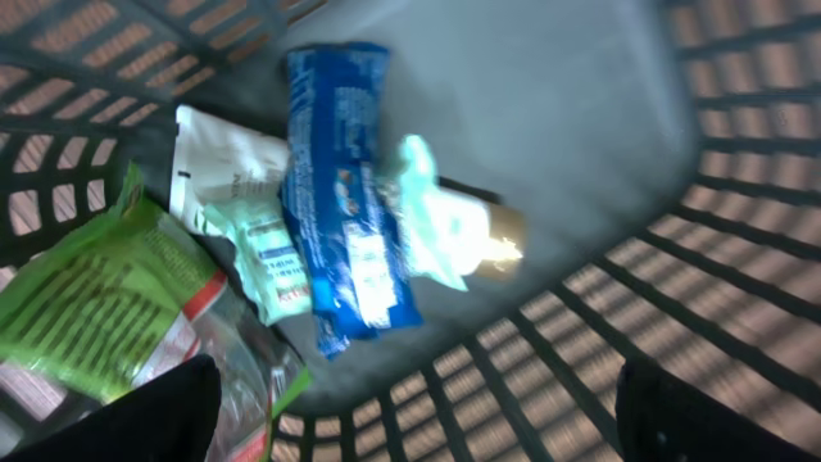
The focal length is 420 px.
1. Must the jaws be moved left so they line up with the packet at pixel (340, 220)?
Yes
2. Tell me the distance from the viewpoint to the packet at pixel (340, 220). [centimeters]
22.1
